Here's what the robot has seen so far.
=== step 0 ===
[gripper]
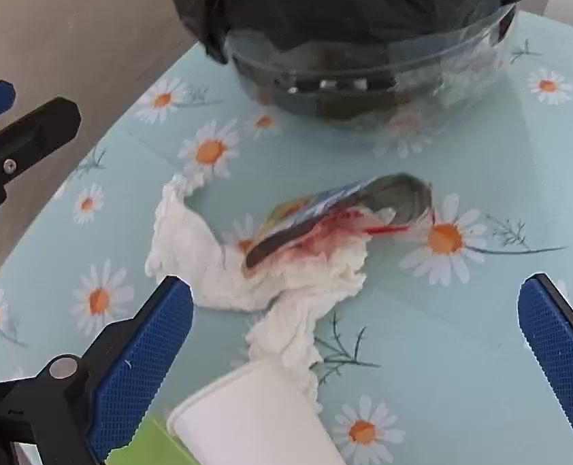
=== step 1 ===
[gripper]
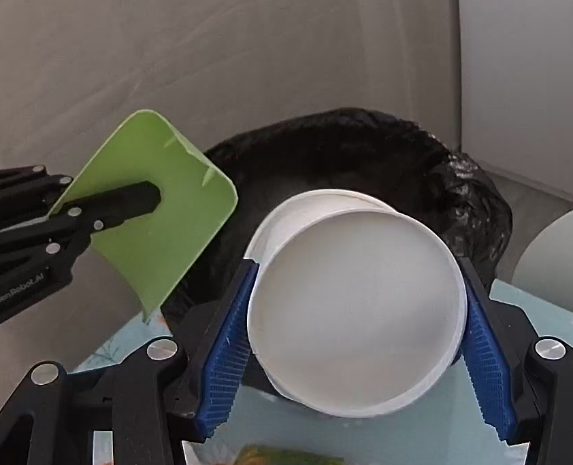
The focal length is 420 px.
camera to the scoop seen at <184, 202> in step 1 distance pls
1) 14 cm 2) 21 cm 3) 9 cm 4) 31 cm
2)
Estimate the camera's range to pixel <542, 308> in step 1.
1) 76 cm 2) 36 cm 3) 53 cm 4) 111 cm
2)
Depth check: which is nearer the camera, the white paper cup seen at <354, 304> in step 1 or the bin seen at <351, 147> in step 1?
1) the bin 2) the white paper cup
2)
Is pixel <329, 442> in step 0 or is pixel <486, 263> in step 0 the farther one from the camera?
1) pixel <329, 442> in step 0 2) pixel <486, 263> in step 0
2)
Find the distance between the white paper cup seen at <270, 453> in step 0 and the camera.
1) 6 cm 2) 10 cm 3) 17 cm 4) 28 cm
3)
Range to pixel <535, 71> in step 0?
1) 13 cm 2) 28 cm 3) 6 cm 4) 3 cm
2)
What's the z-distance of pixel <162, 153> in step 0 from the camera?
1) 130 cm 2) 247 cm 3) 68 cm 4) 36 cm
4)
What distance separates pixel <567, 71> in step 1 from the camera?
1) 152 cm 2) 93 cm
2)
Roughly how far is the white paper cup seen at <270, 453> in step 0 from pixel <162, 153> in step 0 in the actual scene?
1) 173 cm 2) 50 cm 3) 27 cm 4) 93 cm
3)
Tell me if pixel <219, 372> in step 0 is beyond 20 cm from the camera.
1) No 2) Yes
2)
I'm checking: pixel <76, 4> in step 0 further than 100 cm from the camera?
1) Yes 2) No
2)
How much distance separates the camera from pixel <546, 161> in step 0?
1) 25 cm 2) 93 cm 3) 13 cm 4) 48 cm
1)
